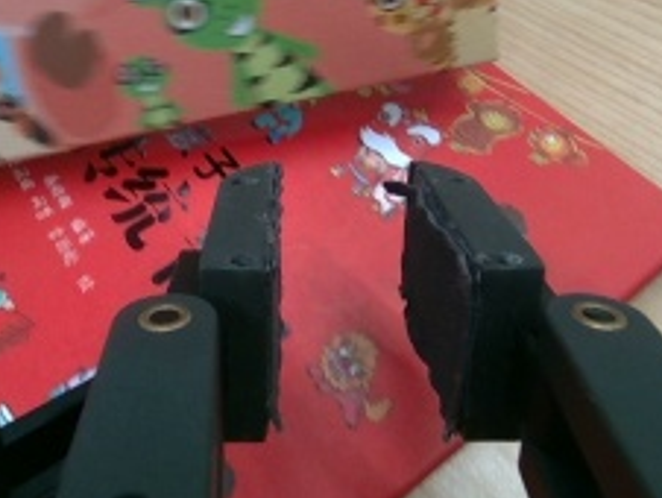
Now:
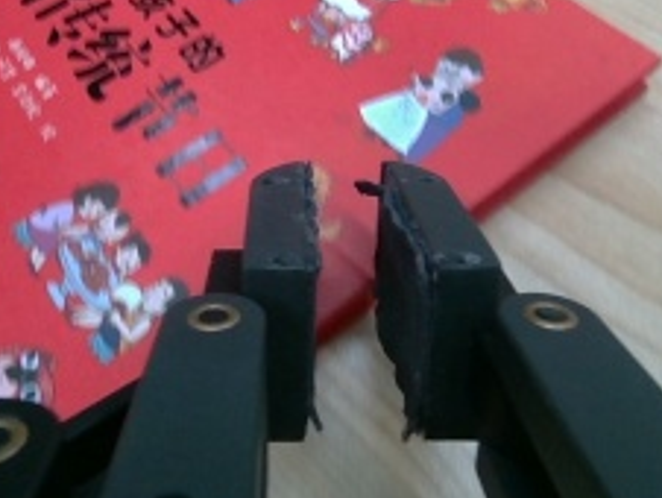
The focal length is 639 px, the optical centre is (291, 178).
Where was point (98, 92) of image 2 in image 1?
[136, 238]
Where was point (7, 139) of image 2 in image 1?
[43, 288]
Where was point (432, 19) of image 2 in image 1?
[473, 169]
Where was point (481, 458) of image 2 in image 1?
on the gripper
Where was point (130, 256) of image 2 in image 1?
hidden
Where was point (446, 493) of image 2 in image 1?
out of view
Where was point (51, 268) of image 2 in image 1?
hidden
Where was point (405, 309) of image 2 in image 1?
on the gripper
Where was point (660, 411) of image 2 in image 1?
on the gripper
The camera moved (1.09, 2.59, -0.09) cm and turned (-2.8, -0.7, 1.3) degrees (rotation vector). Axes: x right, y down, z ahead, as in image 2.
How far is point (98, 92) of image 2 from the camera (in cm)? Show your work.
Match in image 1: (136, 238)
Lens distortion: small
With the camera's turn undone = (136, 238) rotated by (2.8, 0.7, -1.3) degrees = (146, 210)
Parallax in y = 210 - 92 = 118 px
Pixels from centre = 210 - 178 = 32 px
Depth = (focal length * move down - pixels from centre * move ahead) / parallax = (639 * 2.59 - 32 * (-0.09)) / 118 = (1655.01 - (-2.88)) / 118 = 1657.89 / 118 = 14.0 cm
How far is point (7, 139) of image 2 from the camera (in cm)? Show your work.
Match in image 1: (43, 288)
Lens distortion: small
With the camera's turn undone = (43, 288) rotated by (2.8, 0.7, -1.3) degrees = (56, 261)
Parallax in y = 261 - 139 = 122 px
Pixels from centre = 261 - 178 = 83 px
Depth = (focal length * move down - pixels from centre * move ahead) / parallax = (639 * 2.59 - 83 * (-0.09)) / 122 = (1655.01 - (-7.47)) / 122 = 1662.48 / 122 = 13.6 cm
